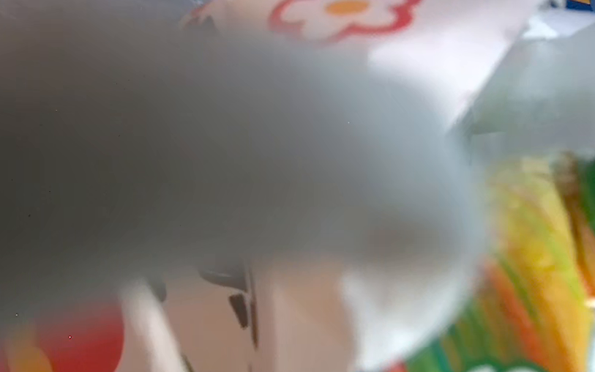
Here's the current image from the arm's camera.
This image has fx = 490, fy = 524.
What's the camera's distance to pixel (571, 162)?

8.0 centimetres.

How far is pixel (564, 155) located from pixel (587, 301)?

2.2 centimetres.

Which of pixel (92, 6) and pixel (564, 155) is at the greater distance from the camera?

Pixel (92, 6).

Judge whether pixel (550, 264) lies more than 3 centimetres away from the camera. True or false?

True.

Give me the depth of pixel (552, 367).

6.7 centimetres.

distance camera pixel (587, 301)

7.1 centimetres.

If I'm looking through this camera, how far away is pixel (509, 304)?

7.1 centimetres.

